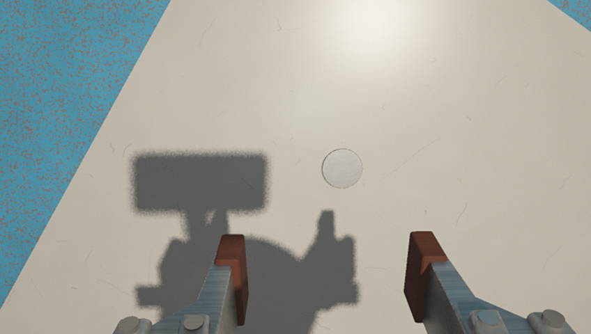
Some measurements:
Between the surface at 545,108 and the coin at 342,168, the distance is twelve centimetres.
Measured point to point, the surface at 512,295 and the surface at 431,34 are seventeen centimetres apart.
From the lens, the coin at 342,168 is about twenty-four centimetres away.
A straight line from the surface at 261,7 to the surface at 42,118 would be fifteen centimetres long.
